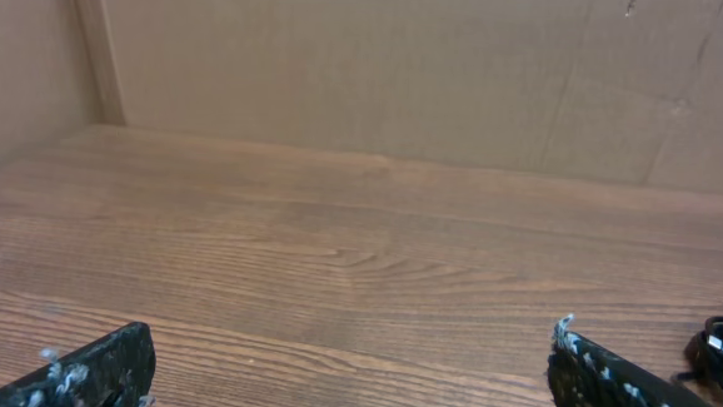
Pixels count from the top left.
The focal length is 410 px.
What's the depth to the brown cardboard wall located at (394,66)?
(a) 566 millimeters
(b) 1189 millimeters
a
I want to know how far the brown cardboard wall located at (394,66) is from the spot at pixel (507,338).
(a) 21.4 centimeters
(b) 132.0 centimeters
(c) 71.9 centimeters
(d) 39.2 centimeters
d
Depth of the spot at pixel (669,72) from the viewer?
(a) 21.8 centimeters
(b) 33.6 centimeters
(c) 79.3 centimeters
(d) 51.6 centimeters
d
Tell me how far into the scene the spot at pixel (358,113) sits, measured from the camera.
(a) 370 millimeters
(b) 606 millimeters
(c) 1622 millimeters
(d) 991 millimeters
b
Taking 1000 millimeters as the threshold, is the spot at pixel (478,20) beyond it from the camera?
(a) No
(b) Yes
a
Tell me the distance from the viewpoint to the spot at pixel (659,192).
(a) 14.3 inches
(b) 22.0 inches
b
